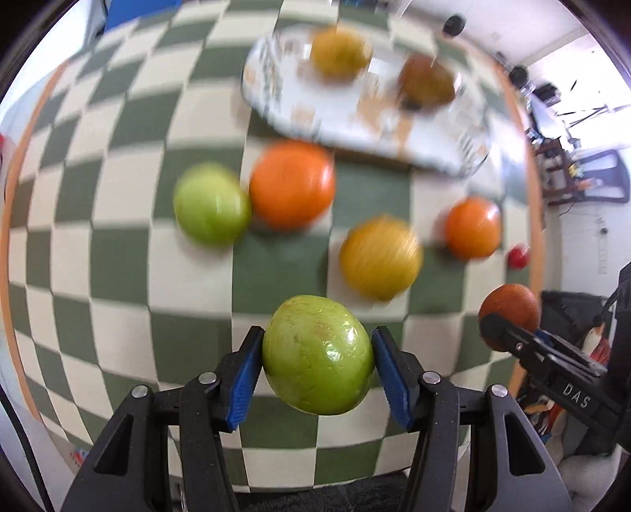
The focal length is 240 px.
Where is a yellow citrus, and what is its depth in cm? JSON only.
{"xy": [381, 258], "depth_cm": 15.3}
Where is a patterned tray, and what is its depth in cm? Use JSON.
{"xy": [355, 118], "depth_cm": 18.9}
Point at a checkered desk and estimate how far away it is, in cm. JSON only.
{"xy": [118, 276], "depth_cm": 16.2}
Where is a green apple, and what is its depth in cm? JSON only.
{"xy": [318, 357], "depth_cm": 8.8}
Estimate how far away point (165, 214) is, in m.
0.17
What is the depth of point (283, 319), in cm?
9.9
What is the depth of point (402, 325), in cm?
21.4
